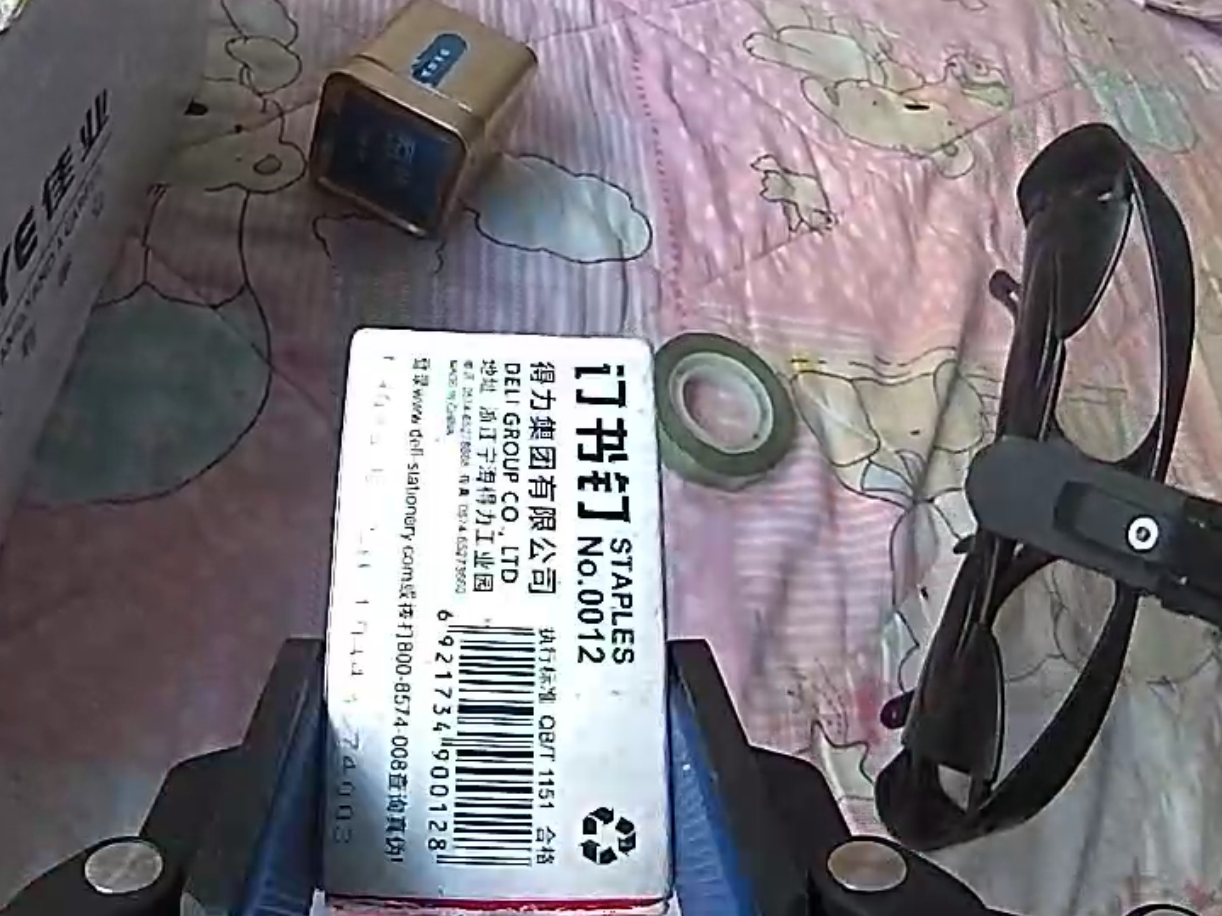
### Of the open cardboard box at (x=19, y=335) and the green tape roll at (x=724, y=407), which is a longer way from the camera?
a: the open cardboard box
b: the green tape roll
b

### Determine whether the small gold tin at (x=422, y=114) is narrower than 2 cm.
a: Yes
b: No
b

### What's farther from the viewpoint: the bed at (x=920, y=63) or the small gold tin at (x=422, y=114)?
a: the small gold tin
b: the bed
b

